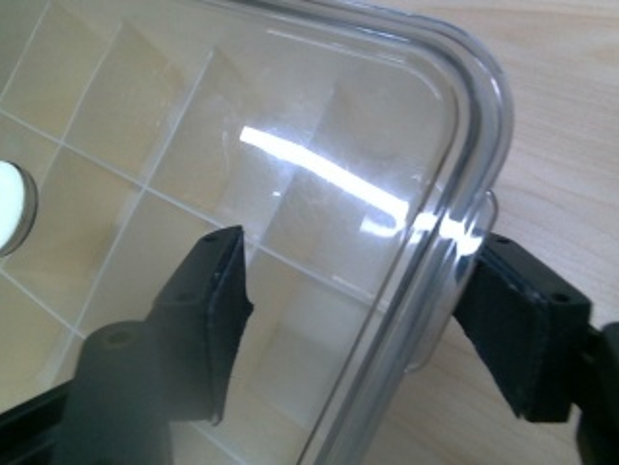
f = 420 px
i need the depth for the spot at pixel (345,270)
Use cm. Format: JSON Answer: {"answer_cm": 17.9}
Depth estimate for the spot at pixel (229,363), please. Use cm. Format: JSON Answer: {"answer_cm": 8.1}
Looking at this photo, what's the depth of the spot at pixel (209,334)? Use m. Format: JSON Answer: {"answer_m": 0.072}
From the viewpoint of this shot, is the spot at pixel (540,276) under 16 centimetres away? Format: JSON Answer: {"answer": true}
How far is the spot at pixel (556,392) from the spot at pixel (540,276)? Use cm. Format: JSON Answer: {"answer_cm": 2.0}
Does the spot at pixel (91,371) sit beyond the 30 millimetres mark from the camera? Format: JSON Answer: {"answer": true}
